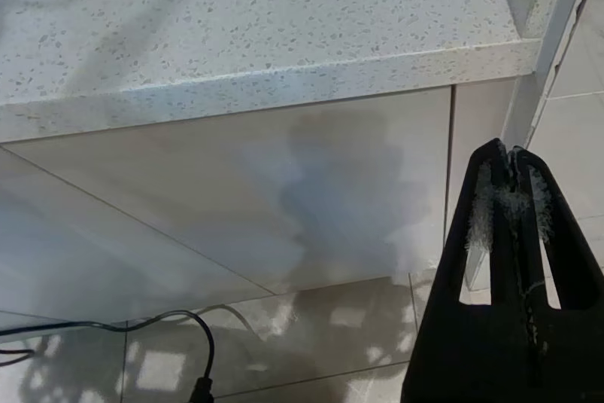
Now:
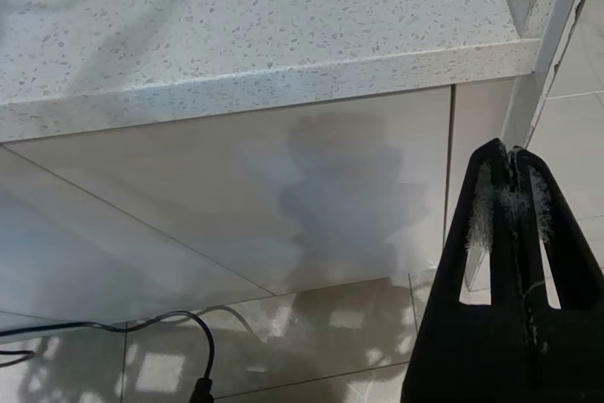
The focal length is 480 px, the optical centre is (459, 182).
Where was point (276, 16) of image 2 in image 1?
[274, 16]
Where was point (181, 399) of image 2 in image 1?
[181, 398]
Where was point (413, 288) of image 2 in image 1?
[413, 287]
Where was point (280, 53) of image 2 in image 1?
[279, 54]
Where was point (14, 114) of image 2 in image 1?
[11, 114]
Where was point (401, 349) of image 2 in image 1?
[401, 348]
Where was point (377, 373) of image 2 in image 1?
[378, 372]
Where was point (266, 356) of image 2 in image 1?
[266, 355]
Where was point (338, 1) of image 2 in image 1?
[337, 0]
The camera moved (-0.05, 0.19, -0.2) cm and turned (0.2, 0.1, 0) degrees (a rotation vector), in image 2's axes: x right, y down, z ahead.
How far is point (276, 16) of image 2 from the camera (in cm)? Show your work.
Same point in image 1: (274, 16)
Lens distortion: small
With the camera's turn undone = (274, 16) rotated by (-0.2, -0.1, 0) degrees = (273, 18)
Shift in x = 273 - 276 = -3 px, too small to triangulate
Estimated depth ≈ 30.6 cm
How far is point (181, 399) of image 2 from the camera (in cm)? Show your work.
Same point in image 1: (181, 398)
Lens distortion: small
With the camera's turn undone = (181, 398) rotated by (-0.2, -0.1, 0) degrees = (179, 400)
Shift in x = 179 - 181 = -2 px, too small to triangulate
Estimated depth ≈ 88.6 cm
